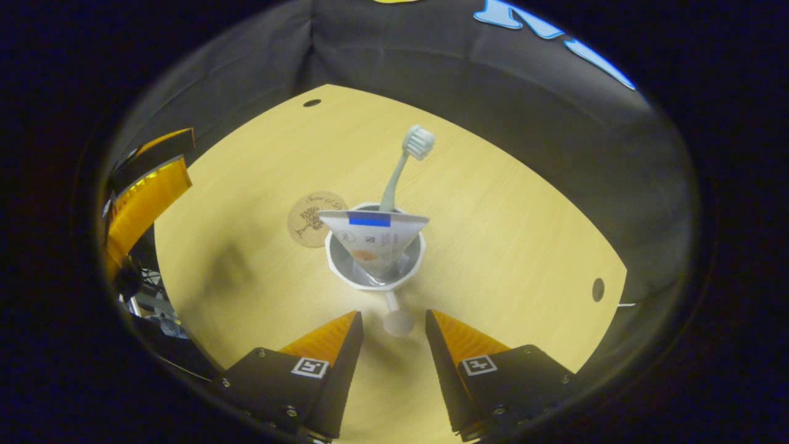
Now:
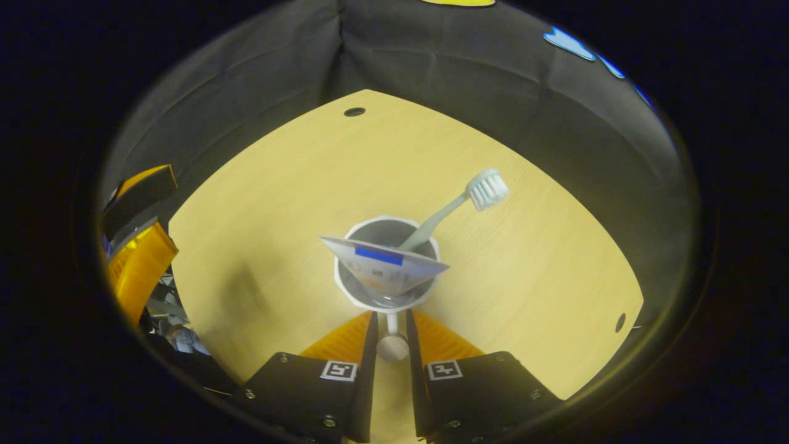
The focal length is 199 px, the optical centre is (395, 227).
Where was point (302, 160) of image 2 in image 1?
[265, 143]
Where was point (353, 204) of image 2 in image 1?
[297, 169]
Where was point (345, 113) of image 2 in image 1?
[304, 105]
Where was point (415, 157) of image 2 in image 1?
[350, 131]
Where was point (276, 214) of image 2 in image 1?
[241, 184]
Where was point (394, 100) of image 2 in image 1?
[346, 90]
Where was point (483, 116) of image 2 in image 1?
[421, 96]
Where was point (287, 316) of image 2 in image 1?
[240, 259]
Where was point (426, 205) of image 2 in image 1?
[352, 164]
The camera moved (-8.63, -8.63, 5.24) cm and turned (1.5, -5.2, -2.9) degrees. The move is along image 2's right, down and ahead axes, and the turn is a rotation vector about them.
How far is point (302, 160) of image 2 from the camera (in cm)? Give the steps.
Same point in image 1: (265, 143)
Lens distortion: too large to triangulate
Depth ≈ 35.3 cm
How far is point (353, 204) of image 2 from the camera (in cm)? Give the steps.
Same point in image 1: (297, 169)
Lens distortion: too large to triangulate
Depth ≈ 30.0 cm
